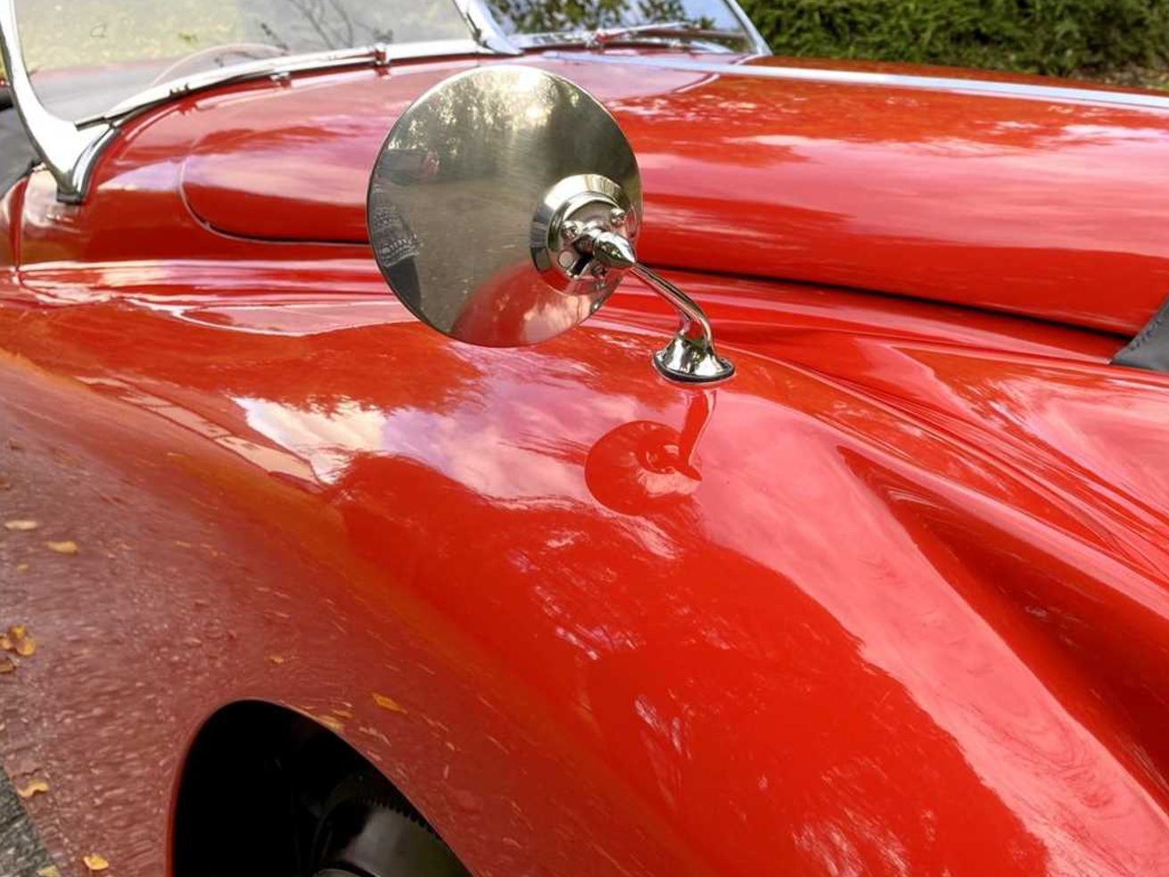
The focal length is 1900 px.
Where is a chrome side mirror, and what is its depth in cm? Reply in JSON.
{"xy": [516, 217], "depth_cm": 81.1}
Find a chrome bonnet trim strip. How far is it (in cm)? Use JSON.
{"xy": [1136, 103], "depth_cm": 123.7}
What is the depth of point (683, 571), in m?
0.785
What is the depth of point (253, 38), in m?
1.376
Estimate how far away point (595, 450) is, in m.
0.835
